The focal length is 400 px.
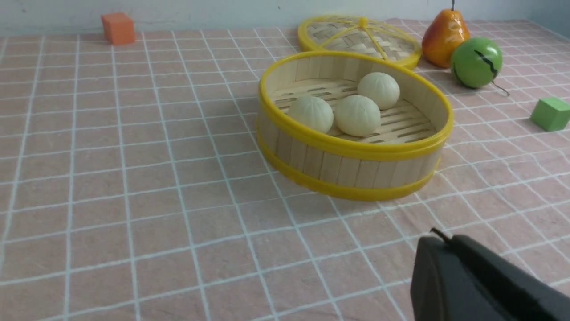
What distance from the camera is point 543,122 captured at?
1.905 ft

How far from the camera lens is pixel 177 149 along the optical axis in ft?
1.460

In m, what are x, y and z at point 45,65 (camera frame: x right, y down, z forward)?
(-0.326, -0.135, 0.545)

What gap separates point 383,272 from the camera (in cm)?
34.6

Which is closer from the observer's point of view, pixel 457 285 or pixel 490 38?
pixel 457 285

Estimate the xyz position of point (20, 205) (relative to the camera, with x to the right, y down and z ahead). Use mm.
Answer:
(-237, 36, 358)

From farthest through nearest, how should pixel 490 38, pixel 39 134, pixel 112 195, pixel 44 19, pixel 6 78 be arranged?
pixel 490 38
pixel 44 19
pixel 6 78
pixel 39 134
pixel 112 195

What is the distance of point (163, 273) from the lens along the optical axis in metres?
0.321

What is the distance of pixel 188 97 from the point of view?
20.83 inches

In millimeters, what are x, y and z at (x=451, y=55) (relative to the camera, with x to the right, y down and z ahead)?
(263, -176, 646)

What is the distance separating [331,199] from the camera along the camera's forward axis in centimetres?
41.0

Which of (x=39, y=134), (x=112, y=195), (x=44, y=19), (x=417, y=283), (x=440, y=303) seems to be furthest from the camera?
(x=44, y=19)

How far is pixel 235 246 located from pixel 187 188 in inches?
3.43

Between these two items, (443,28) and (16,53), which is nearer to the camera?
(16,53)

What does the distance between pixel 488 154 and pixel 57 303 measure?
0.486 m

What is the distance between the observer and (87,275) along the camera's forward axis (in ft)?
1.027

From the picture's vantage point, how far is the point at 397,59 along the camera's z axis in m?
0.655

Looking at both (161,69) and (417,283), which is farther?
(161,69)

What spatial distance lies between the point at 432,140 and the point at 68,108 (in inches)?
16.15

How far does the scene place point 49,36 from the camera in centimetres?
61.6

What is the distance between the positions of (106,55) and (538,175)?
0.599 meters

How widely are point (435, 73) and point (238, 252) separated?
1.645 feet

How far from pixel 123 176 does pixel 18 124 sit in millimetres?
149
